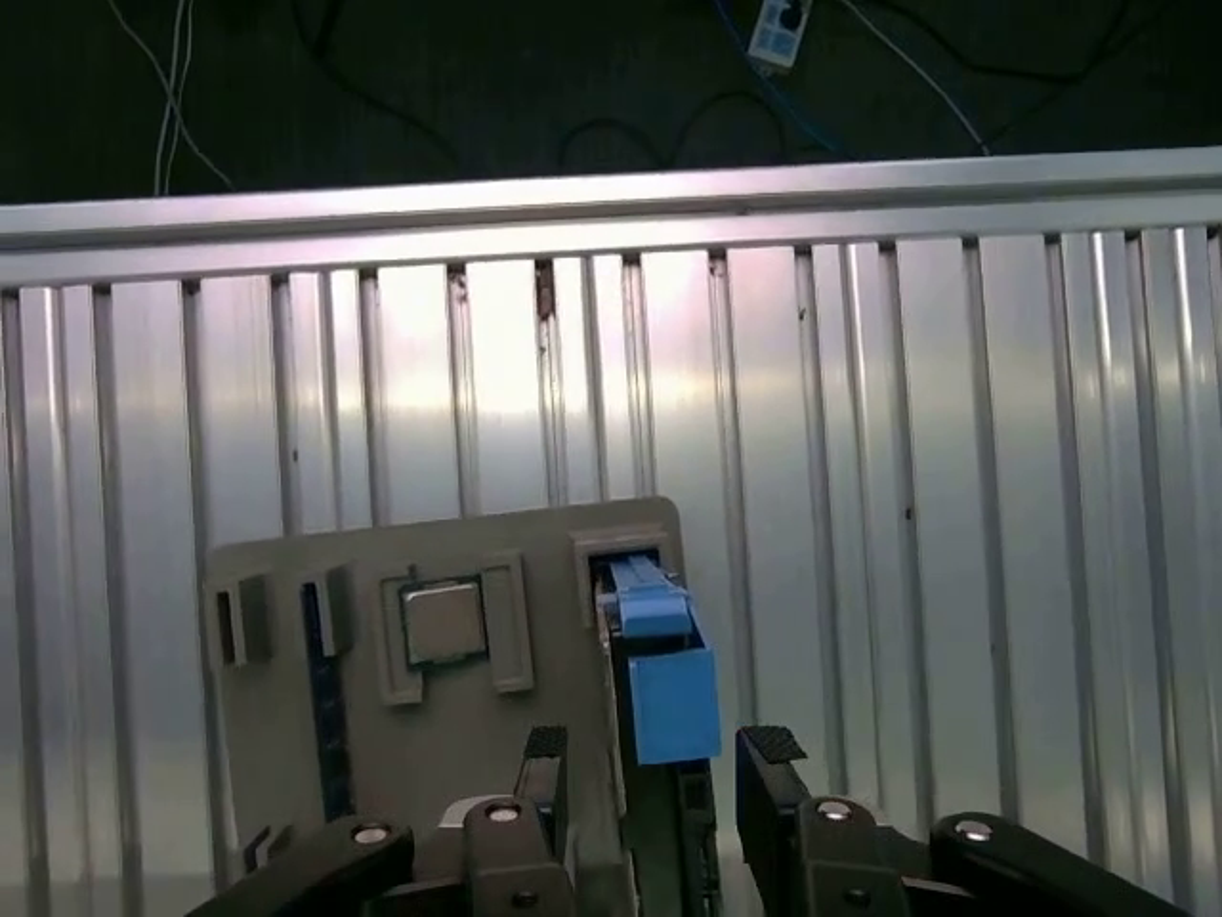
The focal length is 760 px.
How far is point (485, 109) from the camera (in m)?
1.181
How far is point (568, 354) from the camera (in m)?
0.346
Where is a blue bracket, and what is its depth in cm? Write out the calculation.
Position in the image: (673, 673)
Edges: (629, 662), (710, 651)
Size in pixels = √((710 − 629)² + (662 − 651)²) = 82 px
Real size ≈ 2.0 cm
Depth = focal length × real size ÷ size in pixels = 760 × 2.0 ÷ 82 = 18.5 cm
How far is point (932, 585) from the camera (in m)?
0.348
